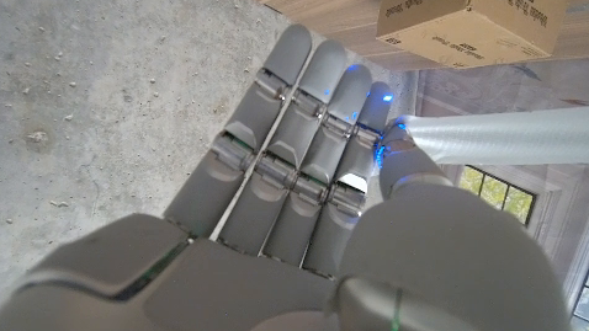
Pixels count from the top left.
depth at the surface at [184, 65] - 454 mm
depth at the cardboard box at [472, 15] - 326 mm
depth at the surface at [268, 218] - 106 mm
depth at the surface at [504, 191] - 664 mm
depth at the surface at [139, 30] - 407 mm
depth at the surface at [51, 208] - 359 mm
